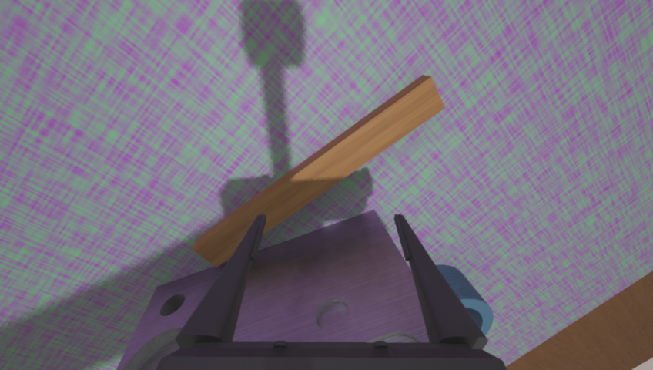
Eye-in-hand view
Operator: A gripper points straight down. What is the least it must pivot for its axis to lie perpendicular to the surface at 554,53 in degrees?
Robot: 0
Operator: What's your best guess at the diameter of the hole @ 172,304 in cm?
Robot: 2.1
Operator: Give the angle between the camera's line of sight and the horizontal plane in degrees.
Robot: 62
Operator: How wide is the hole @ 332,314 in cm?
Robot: 2.2
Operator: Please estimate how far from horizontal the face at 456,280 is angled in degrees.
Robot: 90
